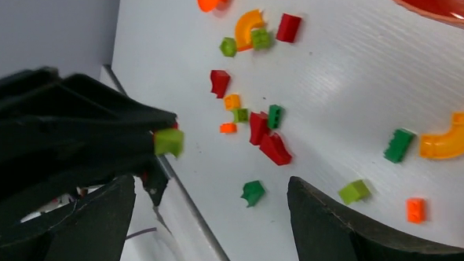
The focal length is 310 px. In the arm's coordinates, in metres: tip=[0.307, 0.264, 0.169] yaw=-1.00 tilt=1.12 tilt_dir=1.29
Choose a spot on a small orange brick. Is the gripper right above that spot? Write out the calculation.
Small orange brick: at (416, 210)
Spot straight below the gripper: (377, 152)
Gap right in the picture ~ 0.033 m
Gap up in the picture ~ -0.035 m
Picture right, in the arm's axes = (cos(yaw), sin(yaw)) = (cos(-1.00), sin(-1.00)) = (0.540, -0.841)
Picture up, in the arm's axes = (-sin(yaw), cos(yaw)) = (0.841, 0.540)
Move = gap right * picture right + gap up * picture up = 0.033 * (0.540, -0.841) + (-0.035) * (0.841, 0.540) = (-0.012, -0.047) m
Goal = tip + move = (0.307, 0.264) + (-0.012, -0.047) = (0.295, 0.217) m
Length of the move = sqrt((-0.012)**2 + (-0.047)**2) = 0.049 m
Lined up (within 0.02 m)? 0.049 >= 0.02, so no
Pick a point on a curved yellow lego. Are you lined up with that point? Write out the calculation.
Curved yellow lego: at (250, 20)
Spot straight below the gripper: (377, 152)
Gap right in the picture ~ -0.131 m
Gap up in the picture ~ 0.123 m
Picture right, in the arm's axes = (cos(yaw), sin(yaw)) = (cos(-1.00), sin(-1.00)) = (0.540, -0.841)
Picture up, in the arm's axes = (-sin(yaw), cos(yaw)) = (0.841, 0.540)
Move = gap right * picture right + gap up * picture up = -0.131 * (0.540, -0.841) + 0.123 * (0.841, 0.540) = (0.033, 0.177) m
Goal = tip + move = (0.307, 0.264) + (0.033, 0.177) = (0.340, 0.441) m
Length of the move = sqrt(0.033**2 + 0.177**2) = 0.180 m
Lined up (within 0.02 m)? 0.180 >= 0.02, so no
